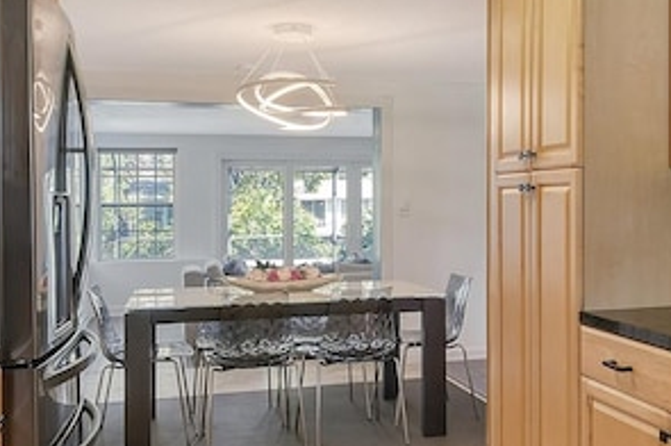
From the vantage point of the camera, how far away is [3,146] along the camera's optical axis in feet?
6.26

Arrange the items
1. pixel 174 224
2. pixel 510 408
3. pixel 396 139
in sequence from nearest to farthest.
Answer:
1. pixel 510 408
2. pixel 396 139
3. pixel 174 224

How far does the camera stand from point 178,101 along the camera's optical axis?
5.46 m

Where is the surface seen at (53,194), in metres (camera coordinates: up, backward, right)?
(0.08, -2.07, -0.74)

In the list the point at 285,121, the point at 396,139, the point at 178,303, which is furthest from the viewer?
the point at 396,139

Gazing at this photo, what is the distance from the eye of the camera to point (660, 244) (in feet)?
7.78

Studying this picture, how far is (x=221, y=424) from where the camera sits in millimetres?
4382

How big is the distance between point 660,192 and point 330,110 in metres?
2.71

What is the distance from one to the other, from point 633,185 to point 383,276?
358 cm

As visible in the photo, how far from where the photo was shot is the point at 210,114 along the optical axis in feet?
25.6

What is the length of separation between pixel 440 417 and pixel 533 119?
2069mm

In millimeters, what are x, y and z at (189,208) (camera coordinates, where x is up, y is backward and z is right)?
(186, -9543, -1766)

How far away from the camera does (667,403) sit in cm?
189

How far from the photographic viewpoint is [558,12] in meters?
2.42

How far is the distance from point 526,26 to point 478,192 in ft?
11.9

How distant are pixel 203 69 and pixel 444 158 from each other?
2.01m

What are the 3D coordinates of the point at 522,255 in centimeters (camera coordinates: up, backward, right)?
(-11, -267, 66)

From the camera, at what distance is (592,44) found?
7.56 ft

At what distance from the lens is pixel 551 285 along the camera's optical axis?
2468 mm

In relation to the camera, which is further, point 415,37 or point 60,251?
point 415,37

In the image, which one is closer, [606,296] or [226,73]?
[606,296]

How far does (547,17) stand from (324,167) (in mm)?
7542

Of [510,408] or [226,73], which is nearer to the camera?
[510,408]
